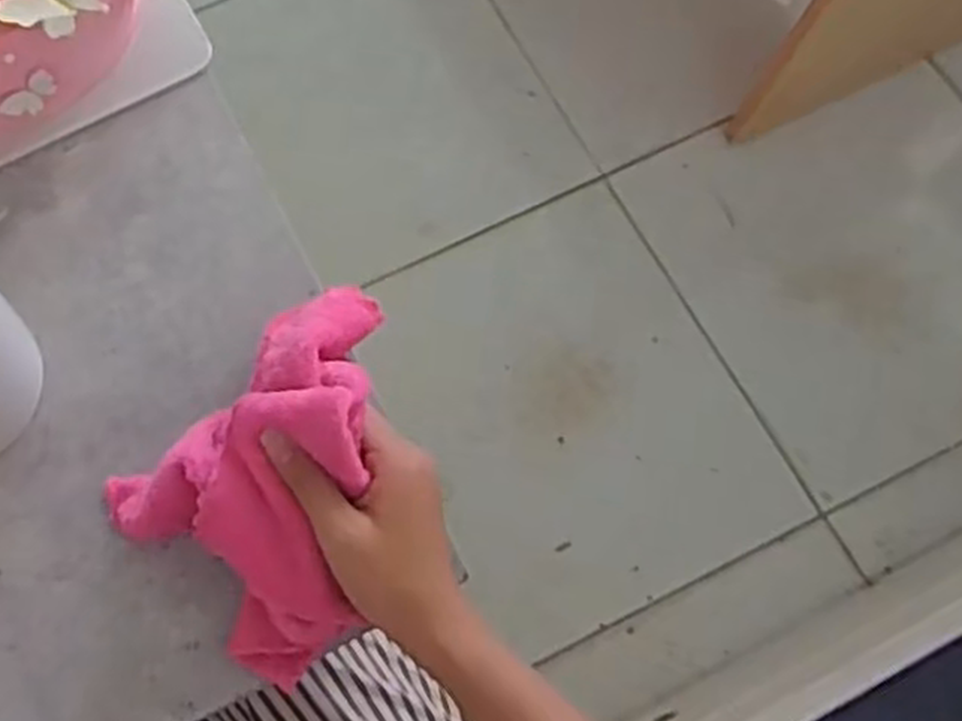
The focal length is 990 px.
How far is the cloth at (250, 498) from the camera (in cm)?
46.2
